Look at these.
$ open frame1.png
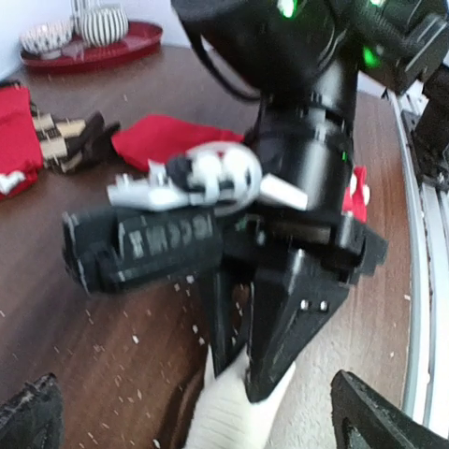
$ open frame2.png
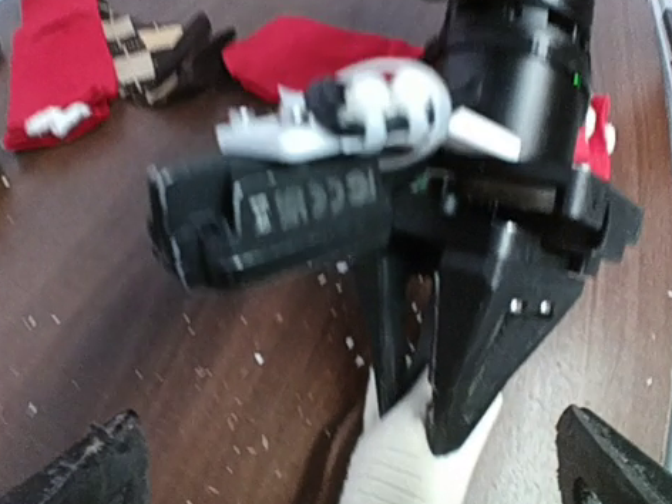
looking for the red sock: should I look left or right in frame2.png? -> left
